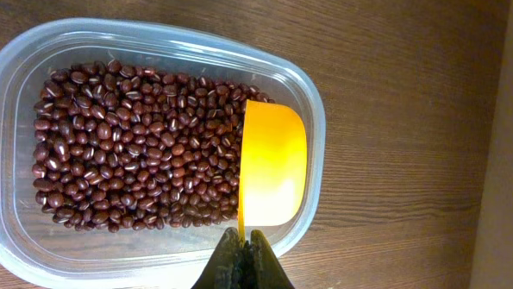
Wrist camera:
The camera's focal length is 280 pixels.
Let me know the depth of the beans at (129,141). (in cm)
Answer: Roughly 14.9 cm
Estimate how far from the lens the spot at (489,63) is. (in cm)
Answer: Roughly 39.9 cm
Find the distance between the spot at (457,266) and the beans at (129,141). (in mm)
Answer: Roughly 471 mm
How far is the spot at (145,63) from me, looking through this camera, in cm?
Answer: Roughly 14.4 cm
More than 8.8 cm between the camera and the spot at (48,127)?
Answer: Yes
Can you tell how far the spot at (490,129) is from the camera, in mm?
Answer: Roughly 415 mm
